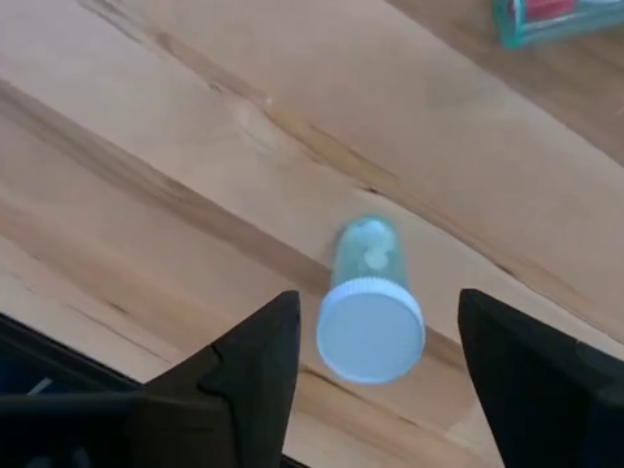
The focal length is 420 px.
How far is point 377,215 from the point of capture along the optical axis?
0.152m

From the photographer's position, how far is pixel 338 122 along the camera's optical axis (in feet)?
0.468

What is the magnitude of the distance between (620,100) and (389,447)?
0.167 meters

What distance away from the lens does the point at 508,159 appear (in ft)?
0.455

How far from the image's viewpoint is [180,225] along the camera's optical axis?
6.43 inches

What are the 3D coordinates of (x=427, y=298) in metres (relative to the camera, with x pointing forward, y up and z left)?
(0.161, -0.025, -0.045)

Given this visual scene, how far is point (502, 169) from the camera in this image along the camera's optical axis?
140 mm

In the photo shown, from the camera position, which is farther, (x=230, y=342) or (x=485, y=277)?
(x=485, y=277)

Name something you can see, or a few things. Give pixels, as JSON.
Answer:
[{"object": "clear greenish bottle", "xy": [368, 302]}]

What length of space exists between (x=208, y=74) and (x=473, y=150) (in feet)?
0.305

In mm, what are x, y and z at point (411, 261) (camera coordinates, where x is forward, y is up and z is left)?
(157, -11, -38)

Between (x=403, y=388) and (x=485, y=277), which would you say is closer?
(x=485, y=277)

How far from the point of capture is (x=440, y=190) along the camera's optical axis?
14.6cm

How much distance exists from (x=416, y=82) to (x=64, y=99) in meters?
0.121

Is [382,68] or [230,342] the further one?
[382,68]

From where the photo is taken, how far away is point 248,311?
0.567 feet

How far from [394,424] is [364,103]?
137mm

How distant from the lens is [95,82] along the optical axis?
14.9 centimetres
